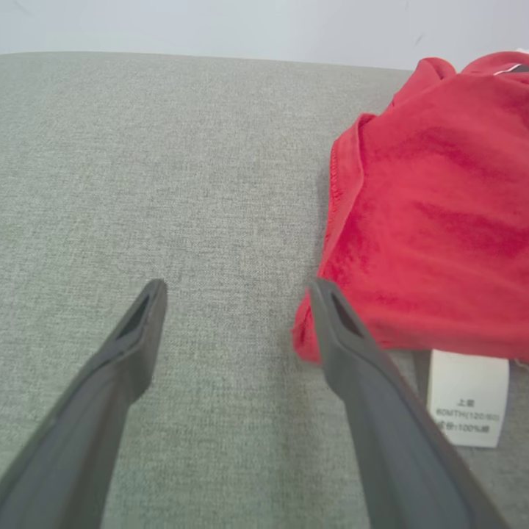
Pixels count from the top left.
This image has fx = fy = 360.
Quick check: width of the white care label (inches)?

1.2

Give an estimate of the distance between the garment at (513, 247) and the white care label at (467, 386). Give it in inches.

2.9

Camera distance of the garment (inches)?

6.2

